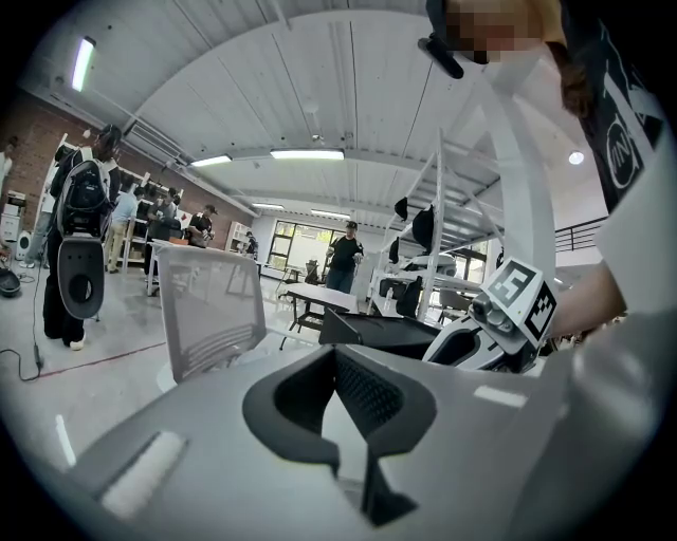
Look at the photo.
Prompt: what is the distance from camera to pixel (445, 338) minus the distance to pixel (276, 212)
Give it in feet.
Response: -16.1 ft

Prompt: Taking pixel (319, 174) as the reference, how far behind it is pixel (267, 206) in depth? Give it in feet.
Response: 4.6 ft

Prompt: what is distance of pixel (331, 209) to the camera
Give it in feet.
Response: 15.6 ft

